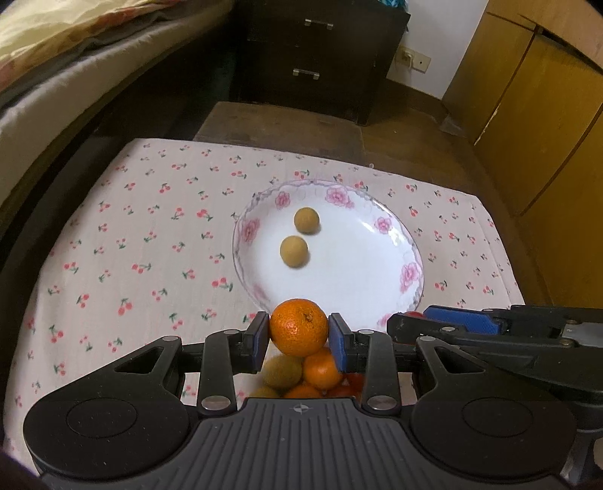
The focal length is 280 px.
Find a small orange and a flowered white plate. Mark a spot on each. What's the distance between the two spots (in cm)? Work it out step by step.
Small orange: pixel (298, 323), depth ≈ 14.6 cm
Flowered white plate: pixel (363, 271), depth ≈ 29.1 cm
Gap in the image plane ≈ 6.9 cm
Depth gap = 29.1 - 14.6 = 14.5 cm
Straight-line distance = √(gap in the image plane² + depth gap²) = √(6.9² + 14.5²) = 16.1 cm
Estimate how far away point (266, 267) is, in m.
0.264
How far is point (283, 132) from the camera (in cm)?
44.1
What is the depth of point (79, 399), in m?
0.049
